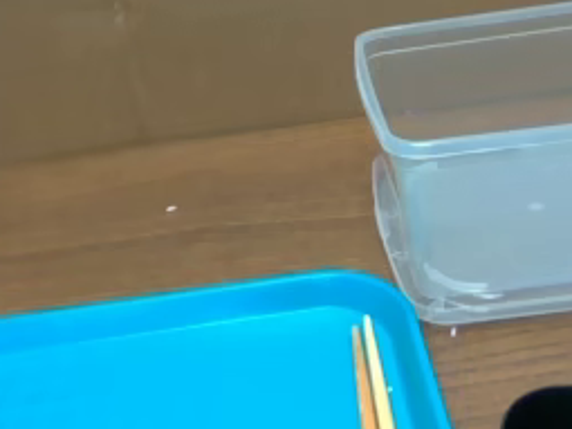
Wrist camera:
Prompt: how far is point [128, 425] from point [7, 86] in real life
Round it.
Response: ~0.38 m

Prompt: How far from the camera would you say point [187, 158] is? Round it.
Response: ~0.61 m

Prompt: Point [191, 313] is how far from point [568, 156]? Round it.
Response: ~0.22 m

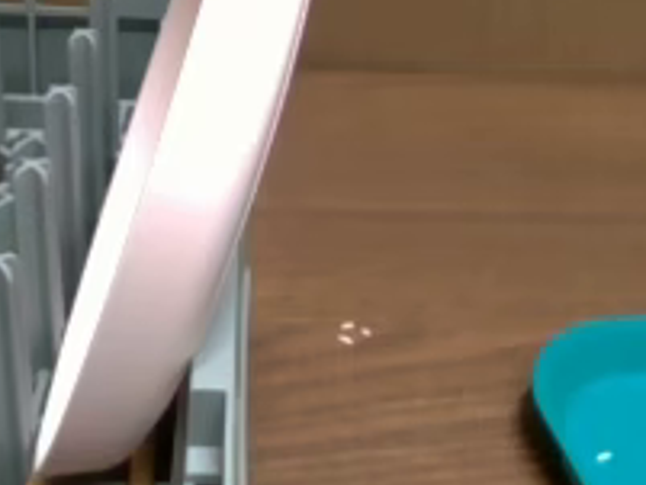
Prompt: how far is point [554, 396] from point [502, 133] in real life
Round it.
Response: ~0.23 m

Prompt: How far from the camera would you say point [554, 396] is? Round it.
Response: ~0.37 m

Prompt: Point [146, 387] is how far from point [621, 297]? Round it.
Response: ~0.28 m

